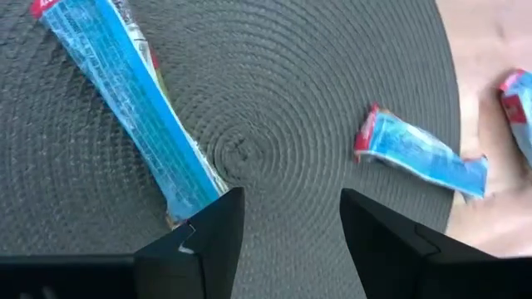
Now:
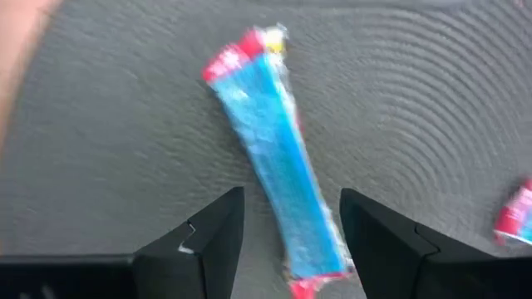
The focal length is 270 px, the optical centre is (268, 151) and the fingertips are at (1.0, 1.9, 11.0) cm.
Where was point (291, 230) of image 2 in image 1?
[160, 165]
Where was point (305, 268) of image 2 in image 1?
[184, 207]
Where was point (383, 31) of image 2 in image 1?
out of view
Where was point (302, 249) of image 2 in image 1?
[176, 185]
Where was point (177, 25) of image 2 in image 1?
out of view
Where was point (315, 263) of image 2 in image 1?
[192, 200]
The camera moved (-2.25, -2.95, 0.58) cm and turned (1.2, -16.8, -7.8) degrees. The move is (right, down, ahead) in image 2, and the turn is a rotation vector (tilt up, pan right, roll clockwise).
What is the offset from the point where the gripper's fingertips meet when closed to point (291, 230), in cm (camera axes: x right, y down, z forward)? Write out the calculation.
Same point in image 1: (160, 165)
Lens distortion: small
With the camera's turn undone = (160, 165) rotated by (-1.2, 16.8, 7.8) degrees = (243, 161)
Parallax in y = 161 − 230 = -69 px
Pixels from centre = 161 − 151 = 10 px
Depth = (focal length × move down − pixels from centre × move ahead) ÷ parallax = (270 × (-2.95) − 10 × 0.58) ÷ (-69) = (-796.5 − 5.8) ÷ (-69) = -802.3 ÷ (-69) = 11.6 cm
Right of the camera = (x − centre x) × depth ÷ focal length = (291 − 268) × 11.6 ÷ 270 = 1.0 cm
Down from the camera = (y − centre y) × depth ÷ focal length = (230 − 151) × 11.6 ÷ 270 = 3.4 cm
From the fingertips = (right, down, depth) − fingertips = (1.0, 3.4, 11.6) − (1.0, 1.9, 11.0) = (0.0, 1.5, 0.6) cm
Between the fingers? maybe
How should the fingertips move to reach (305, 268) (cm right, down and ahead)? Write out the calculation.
Same point in image 1: (184, 207)
Lens distortion: small
With the camera's turn undone = (184, 207) rotated by (-1.2, 16.8, 7.8) degrees = (259, 204)
Parallax in y = 204 − 268 = -64 px
Pixels from centre = 204 − 151 = 53 px
Depth = (focal length × move down − pixels from centre × move ahead) ÷ parallax = (270 × (-2.95) − 53 × 0.58) ÷ (-64) = (-796.5 − 30.74) ÷ (-64) = -827.24 ÷ (-64) = 12.9 cm
Right of the camera = (x − centre x) × depth ÷ focal length = (305 − 268) × 12.9 ÷ 270 = 1.8 cm
Down from the camera = (y − centre y) × depth ÷ focal length = (268 − 151) × 12.9 ÷ 270 = 5.6 cm
From the fingertips = (right, down, depth) − fingertips = (1.8, 5.6, 12.9) − (1.0, 1.9, 11.0) = (0.8, 3.7, 1.9) cm
Between the fingers? no
